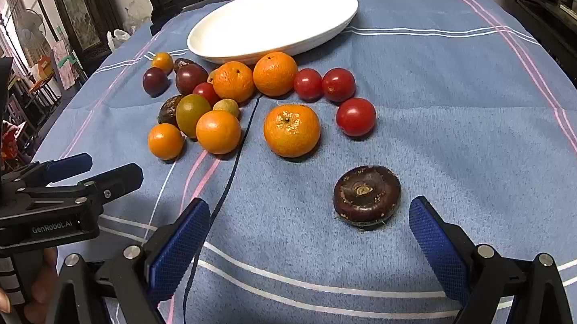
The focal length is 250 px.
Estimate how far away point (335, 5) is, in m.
0.357
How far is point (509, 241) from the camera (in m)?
0.110
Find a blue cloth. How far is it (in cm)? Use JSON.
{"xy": [485, 128], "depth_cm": 16.9}
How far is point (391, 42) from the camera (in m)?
0.285
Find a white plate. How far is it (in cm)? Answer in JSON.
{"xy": [289, 19], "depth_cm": 36.5}
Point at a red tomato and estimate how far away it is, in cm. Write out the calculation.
Pixel: (357, 114)
Opposite edges: (336, 117), (375, 117)
Size in the image = 375 - 336 = 39 px
True size: about 3.0 cm
Distance from the camera = focal length * true size / size in the image = 250 * 3.0 / 39 = 19.2 cm
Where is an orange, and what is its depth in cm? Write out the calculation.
Pixel: (292, 126)
Opposite edges: (263, 131), (320, 131)
Size in the image = 320 - 263 = 57 px
True size: about 4.2 cm
Distance from the camera = focal length * true size / size in the image = 250 * 4.2 / 57 = 18.4 cm
